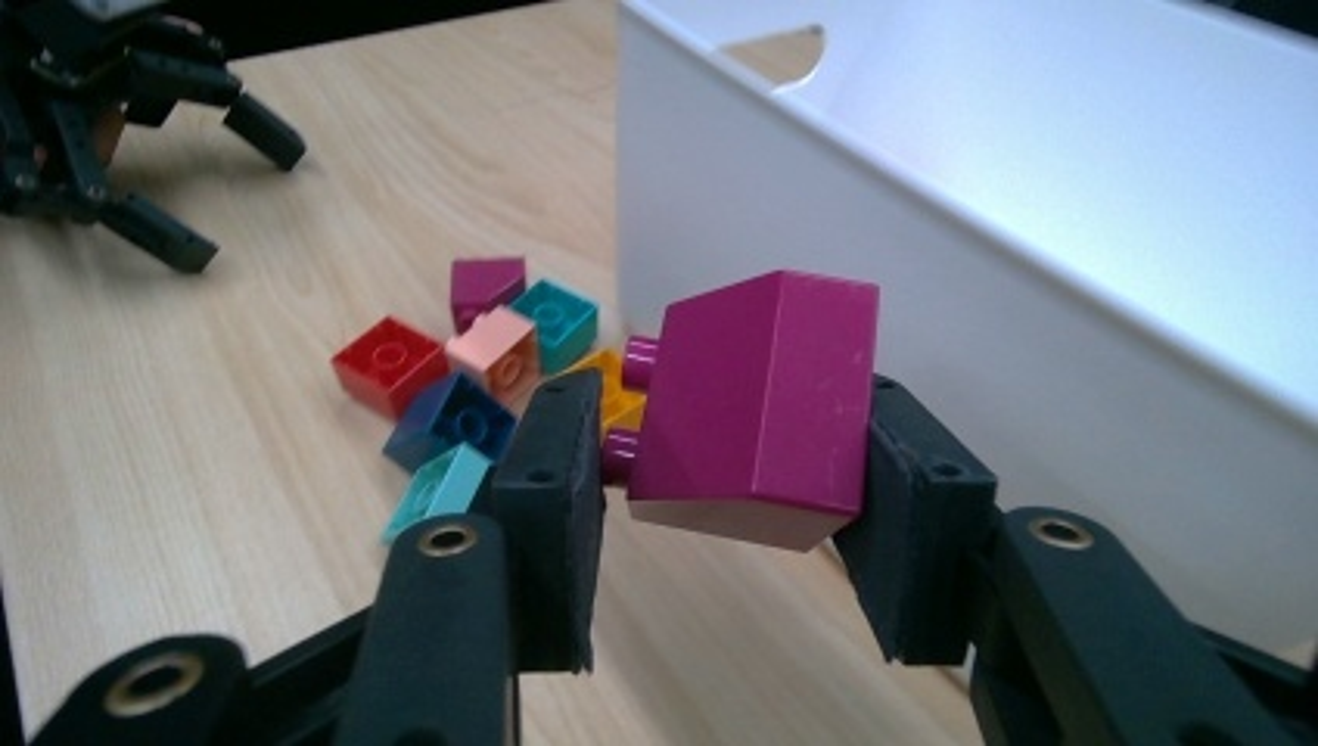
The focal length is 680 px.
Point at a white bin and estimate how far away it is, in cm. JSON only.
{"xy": [1030, 160], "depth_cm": 29.5}
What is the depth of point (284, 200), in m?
0.37
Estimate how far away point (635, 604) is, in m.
0.23
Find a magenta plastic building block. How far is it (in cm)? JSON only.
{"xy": [747, 461], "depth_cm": 8.3}
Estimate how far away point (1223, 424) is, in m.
0.11
